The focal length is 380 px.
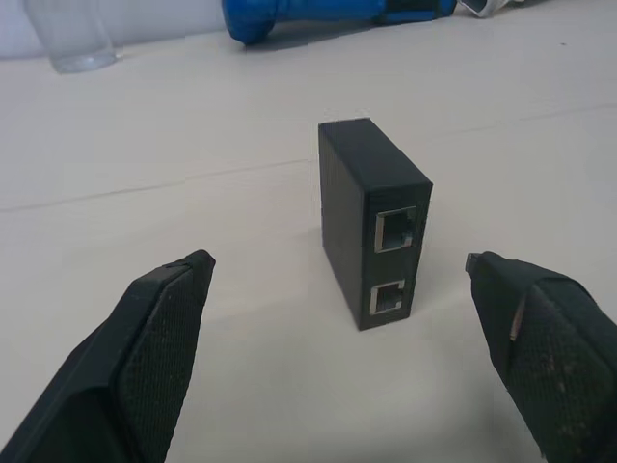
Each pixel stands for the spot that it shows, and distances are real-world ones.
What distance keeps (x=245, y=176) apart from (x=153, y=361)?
0.155 metres

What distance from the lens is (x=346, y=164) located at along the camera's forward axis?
0.360ft

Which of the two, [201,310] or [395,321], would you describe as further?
[395,321]

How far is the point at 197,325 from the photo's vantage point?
88 millimetres

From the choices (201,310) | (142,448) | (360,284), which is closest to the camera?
(142,448)

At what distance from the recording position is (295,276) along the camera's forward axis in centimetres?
14.8

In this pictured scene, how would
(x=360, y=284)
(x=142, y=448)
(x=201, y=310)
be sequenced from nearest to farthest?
(x=142, y=448), (x=201, y=310), (x=360, y=284)

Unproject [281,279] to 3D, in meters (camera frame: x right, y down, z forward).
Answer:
(-0.010, 0.018, 0.147)

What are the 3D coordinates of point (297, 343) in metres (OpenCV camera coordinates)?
(-0.004, 0.036, 0.123)

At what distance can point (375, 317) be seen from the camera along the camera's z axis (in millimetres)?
125

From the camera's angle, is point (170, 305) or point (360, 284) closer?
point (170, 305)

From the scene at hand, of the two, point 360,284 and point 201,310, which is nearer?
point 201,310

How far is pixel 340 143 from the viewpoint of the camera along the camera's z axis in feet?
0.396

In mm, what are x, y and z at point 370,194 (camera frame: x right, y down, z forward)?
(16, -10, 98)

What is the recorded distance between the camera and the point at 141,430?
2.44 inches

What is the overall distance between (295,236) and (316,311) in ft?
0.136

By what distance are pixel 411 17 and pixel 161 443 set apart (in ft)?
1.587

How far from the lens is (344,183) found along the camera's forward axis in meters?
0.113

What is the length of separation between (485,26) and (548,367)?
0.437m

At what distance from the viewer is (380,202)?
10.0 centimetres

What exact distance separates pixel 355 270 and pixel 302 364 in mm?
33

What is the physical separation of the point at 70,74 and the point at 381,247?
0.469m

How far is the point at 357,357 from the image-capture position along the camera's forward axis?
119mm
